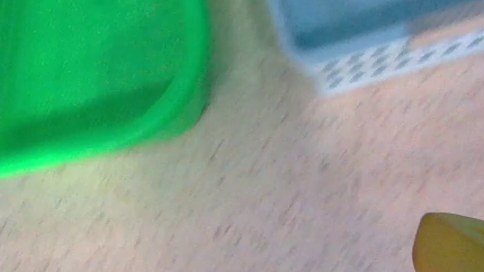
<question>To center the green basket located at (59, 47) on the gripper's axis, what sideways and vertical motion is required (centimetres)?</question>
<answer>13 cm left; 10 cm down</answer>
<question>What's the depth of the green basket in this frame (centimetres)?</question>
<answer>About 44 cm</answer>
